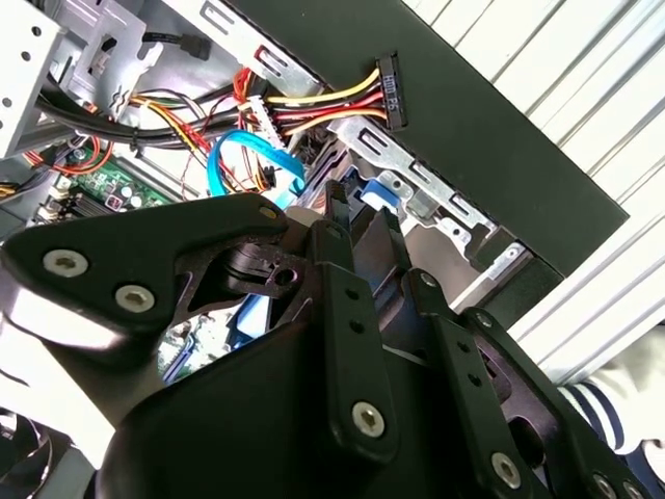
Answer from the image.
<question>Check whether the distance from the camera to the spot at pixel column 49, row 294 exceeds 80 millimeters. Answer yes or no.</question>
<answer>no</answer>
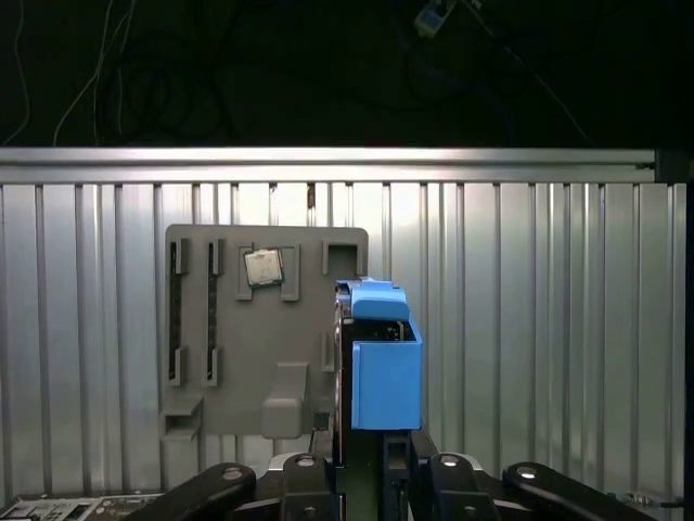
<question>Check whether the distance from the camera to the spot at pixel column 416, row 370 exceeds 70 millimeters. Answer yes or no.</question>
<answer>yes</answer>
